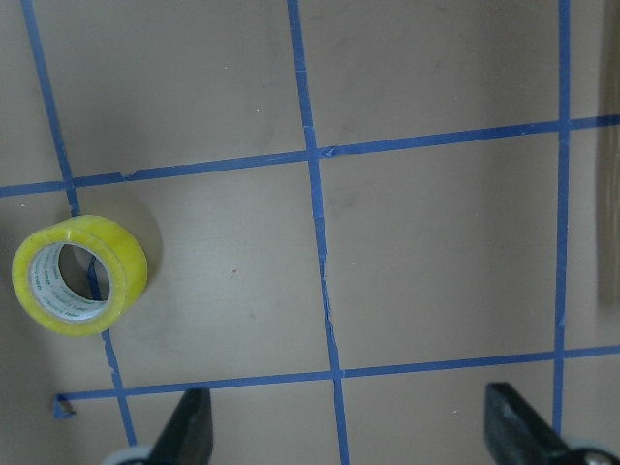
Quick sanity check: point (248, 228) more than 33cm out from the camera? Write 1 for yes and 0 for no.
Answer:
1
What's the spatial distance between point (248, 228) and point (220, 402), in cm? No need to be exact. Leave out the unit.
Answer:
21
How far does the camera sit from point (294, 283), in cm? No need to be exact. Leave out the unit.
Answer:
47
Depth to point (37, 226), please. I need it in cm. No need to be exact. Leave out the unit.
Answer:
46
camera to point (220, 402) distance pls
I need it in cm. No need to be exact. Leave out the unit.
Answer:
51
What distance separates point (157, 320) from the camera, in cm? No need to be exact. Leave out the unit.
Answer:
48
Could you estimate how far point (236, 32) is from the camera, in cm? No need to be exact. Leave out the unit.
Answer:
41
